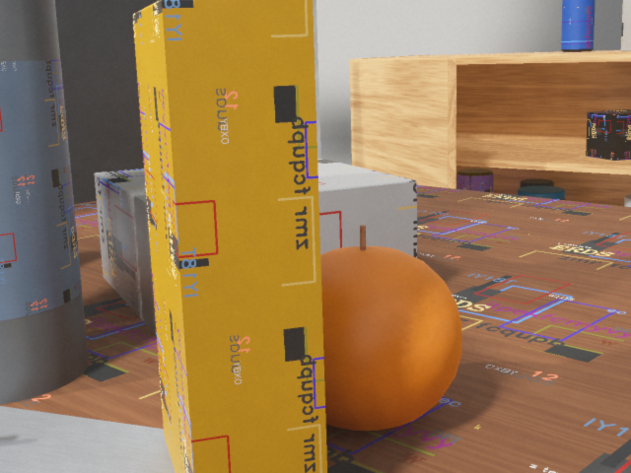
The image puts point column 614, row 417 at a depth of 36.4 cm.
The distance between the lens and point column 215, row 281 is 25.7 cm.
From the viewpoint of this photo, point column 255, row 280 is 26.1 cm away.
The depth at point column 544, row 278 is 58.1 cm.
